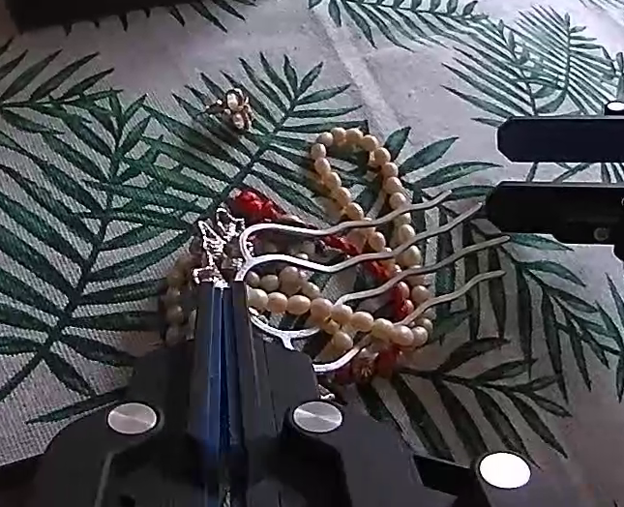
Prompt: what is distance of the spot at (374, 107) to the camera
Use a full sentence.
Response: The spot at (374, 107) appears at a camera distance of 22.8 centimeters.

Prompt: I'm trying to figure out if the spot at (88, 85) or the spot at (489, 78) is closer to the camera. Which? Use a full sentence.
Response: Between the spot at (88, 85) and the spot at (489, 78), the one closer to the camera is the spot at (88, 85).

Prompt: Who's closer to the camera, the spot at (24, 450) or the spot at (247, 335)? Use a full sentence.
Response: Between the spot at (24, 450) and the spot at (247, 335), the one that comes first in depth is the spot at (247, 335).

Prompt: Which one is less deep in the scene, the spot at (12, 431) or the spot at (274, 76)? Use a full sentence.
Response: Between the spot at (274, 76) and the spot at (12, 431), the nearer to the camera turns out to be the spot at (12, 431).

